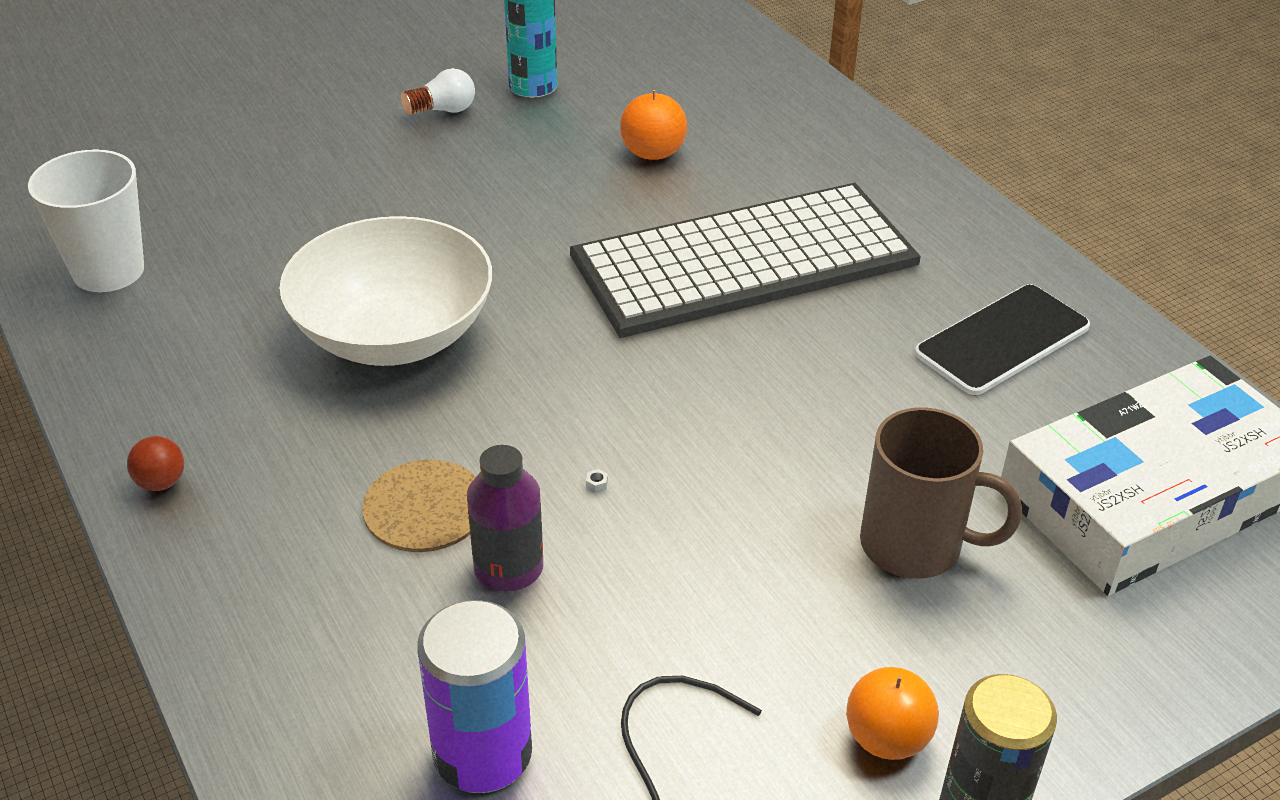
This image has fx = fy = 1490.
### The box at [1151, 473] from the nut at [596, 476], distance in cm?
~42 centimetres

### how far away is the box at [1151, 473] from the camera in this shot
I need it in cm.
~112 centimetres

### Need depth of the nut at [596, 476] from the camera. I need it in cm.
~118 centimetres

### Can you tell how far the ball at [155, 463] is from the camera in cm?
~115 centimetres

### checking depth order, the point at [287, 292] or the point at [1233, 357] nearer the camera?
The point at [287, 292]

